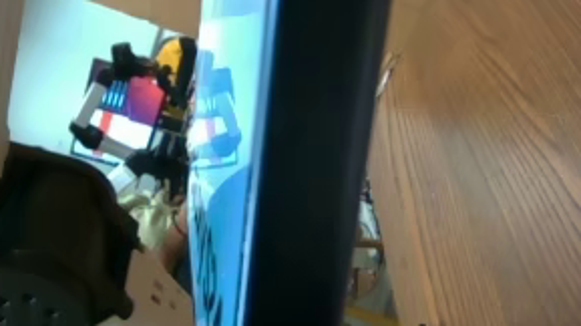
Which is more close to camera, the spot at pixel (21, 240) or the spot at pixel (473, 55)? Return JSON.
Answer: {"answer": "spot at pixel (21, 240)"}
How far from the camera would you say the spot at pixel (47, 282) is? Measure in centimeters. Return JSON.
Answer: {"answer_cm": 29.4}
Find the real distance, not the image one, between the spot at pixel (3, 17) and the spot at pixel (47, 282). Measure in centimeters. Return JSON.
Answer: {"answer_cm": 12.2}
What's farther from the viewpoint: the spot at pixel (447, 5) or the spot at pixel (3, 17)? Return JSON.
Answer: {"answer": "spot at pixel (447, 5)"}
